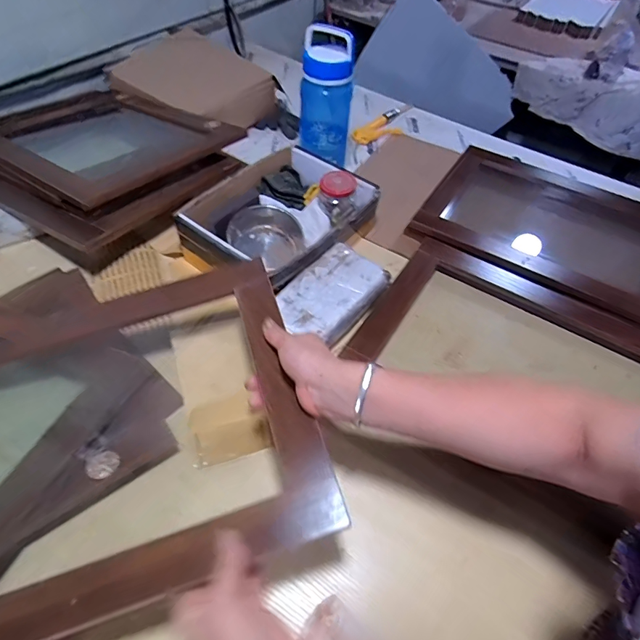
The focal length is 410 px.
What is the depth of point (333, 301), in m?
0.617
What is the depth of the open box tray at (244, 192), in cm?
72.4
